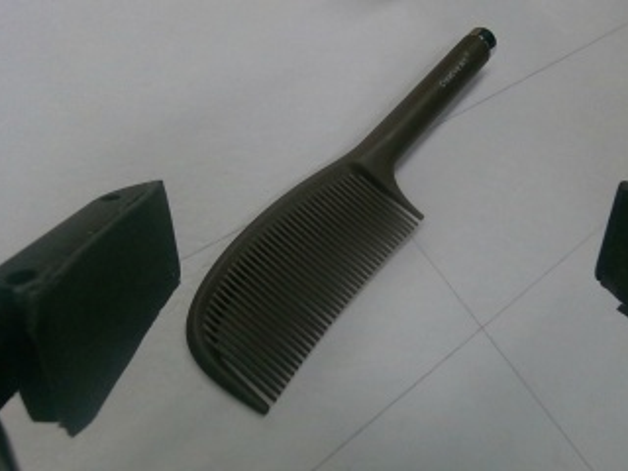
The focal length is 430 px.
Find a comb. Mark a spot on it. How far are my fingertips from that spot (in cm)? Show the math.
Where the fingertips would meet: pixel (380, 217), depth: about 10.8 cm
Comb: pixel (309, 273), depth: about 17.4 cm
Ahead = object depth - fingertip depth = 17.4 - 10.8 = 6.6 cm
Right of the fingertips: about -2.6 cm
Down from the fingertips: about 2.0 cm
Straight-line distance = sqrt(ahead^2 + right^2 + down^2) = sqrt(6.6^2 + (-2.6)^2 + 2.0^2) = 7.4 cm
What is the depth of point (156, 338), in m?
0.157
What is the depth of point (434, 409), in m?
0.167
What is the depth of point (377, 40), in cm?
23.9
